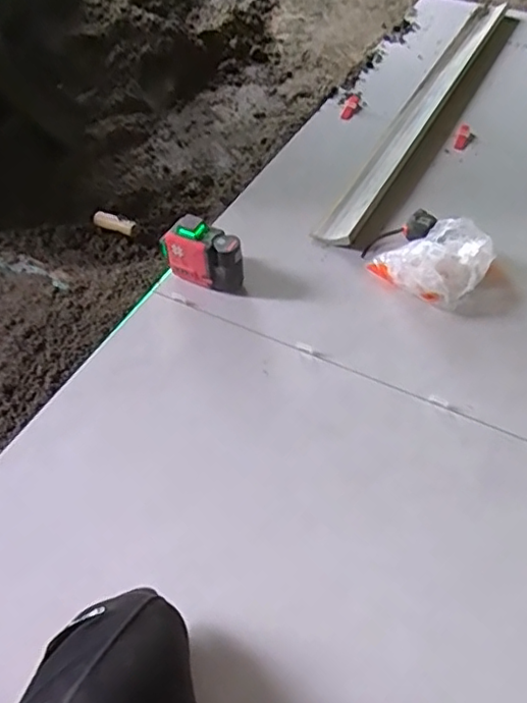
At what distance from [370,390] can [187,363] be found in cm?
30.1

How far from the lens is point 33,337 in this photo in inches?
41.89

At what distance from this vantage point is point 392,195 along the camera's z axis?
1268 millimetres

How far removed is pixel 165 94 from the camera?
5.772 ft

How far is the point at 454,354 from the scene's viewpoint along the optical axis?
1010mm

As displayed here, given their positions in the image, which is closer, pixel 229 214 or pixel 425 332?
pixel 425 332

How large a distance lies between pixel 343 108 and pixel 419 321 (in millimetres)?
697

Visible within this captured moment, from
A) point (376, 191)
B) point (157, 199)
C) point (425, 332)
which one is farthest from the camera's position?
point (157, 199)

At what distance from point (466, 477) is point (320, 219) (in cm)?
60.4

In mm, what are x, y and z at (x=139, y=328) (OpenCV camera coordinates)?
(-218, -40, 1079)

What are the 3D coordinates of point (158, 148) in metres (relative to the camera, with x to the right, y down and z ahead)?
(-0.272, -0.526, 1.598)

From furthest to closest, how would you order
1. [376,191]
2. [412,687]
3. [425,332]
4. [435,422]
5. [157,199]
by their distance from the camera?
[157,199]
[376,191]
[425,332]
[435,422]
[412,687]

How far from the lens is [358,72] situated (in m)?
1.613

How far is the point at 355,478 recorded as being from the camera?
872 millimetres

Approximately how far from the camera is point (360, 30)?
196.7cm

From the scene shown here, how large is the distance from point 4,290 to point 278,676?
89.5 cm

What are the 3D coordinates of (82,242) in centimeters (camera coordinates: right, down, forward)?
(-39.8, -23.8, 134.9)

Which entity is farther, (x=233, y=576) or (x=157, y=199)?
(x=157, y=199)

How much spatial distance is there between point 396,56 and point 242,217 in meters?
0.745

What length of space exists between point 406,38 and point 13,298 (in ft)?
4.124

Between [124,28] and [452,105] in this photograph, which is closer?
[452,105]

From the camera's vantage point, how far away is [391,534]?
821 millimetres

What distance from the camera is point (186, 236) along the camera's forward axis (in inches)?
42.41
